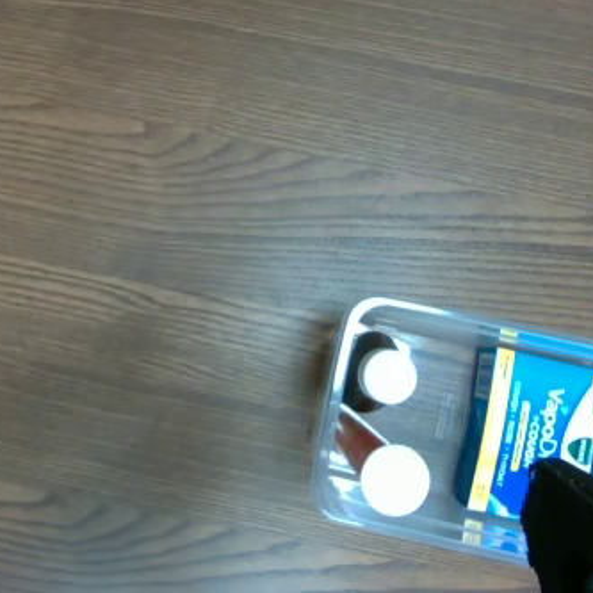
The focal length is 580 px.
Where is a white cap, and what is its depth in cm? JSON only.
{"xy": [396, 474], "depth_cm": 28.6}
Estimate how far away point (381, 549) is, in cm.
41.7
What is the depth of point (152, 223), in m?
0.437
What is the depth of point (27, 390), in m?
0.420
